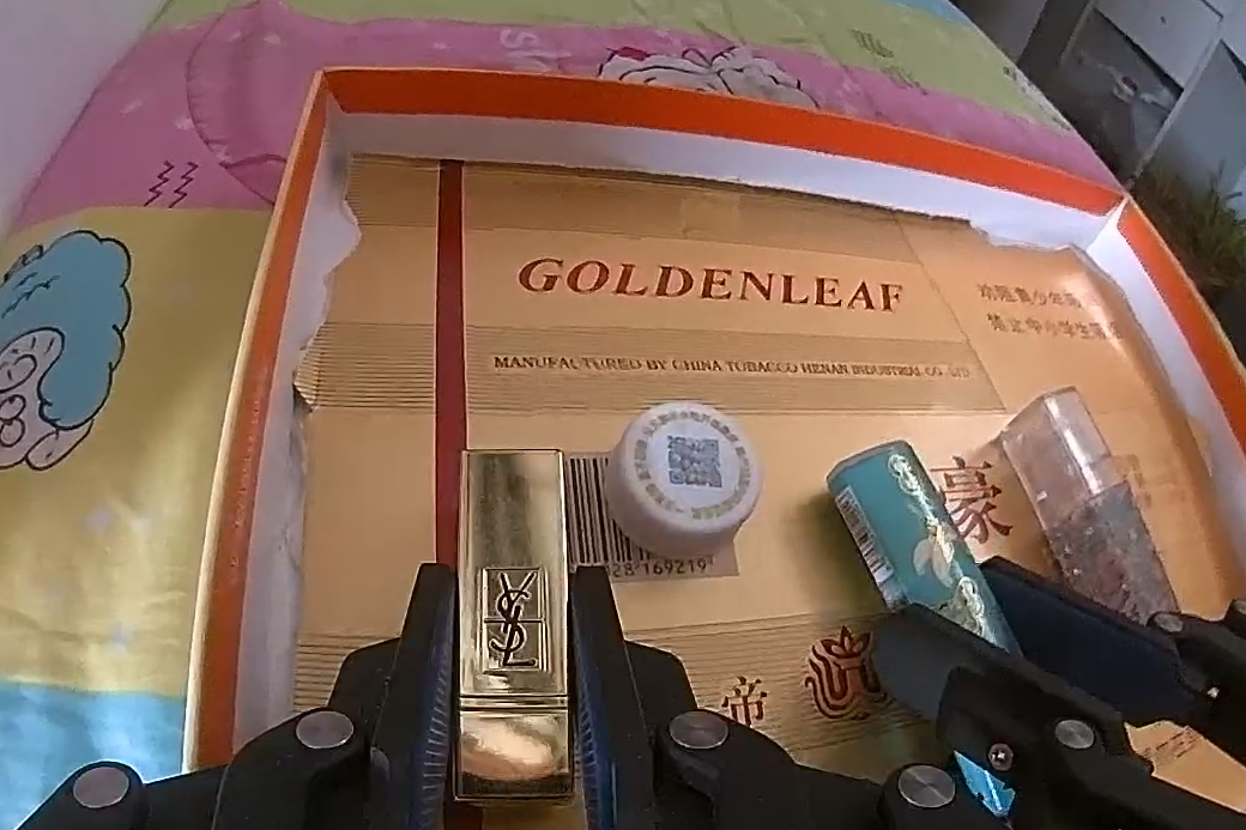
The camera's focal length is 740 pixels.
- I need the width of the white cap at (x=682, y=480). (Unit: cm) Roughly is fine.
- Around 3 centimeters, I'd say.
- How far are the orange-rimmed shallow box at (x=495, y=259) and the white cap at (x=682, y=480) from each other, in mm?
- It comes to 79 millimeters.
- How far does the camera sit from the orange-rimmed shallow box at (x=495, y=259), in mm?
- The camera is 184 millimeters from the orange-rimmed shallow box at (x=495, y=259).
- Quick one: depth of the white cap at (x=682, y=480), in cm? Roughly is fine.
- Close to 13 centimeters.
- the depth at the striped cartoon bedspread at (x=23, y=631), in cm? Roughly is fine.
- Around 11 centimeters.
